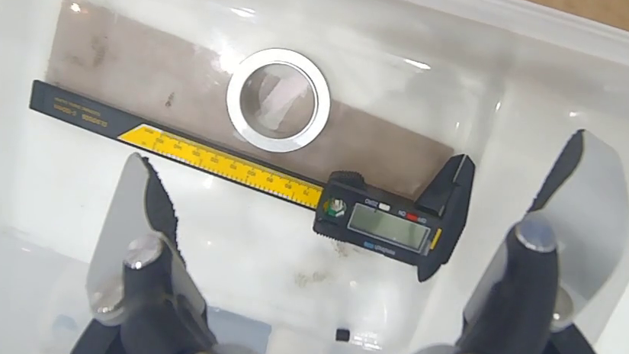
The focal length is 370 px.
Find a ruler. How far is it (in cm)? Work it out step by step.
Position in the image: (85, 112)
Edge pixels: (31, 93), (319, 197)
Size in pixels = sqrt((319 - 31)**2 + (197 - 93)**2) = 306 px
Real size ~ 15.9 cm
Depth = focal length * real size / size in pixels = 370 * 15.9 / 306 = 19.2 cm
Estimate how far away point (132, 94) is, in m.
0.188
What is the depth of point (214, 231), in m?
0.204
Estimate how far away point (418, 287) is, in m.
0.208
